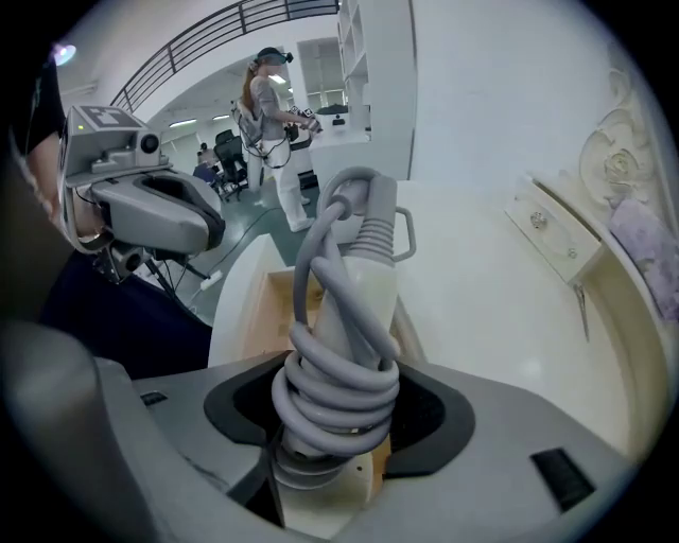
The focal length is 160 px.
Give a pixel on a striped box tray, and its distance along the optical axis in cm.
This photo doesn't show any striped box tray.
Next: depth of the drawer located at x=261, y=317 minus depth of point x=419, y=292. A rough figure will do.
Roughly 8 cm.
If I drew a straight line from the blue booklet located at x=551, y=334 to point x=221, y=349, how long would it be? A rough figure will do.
No blue booklet in view, so I can't say.
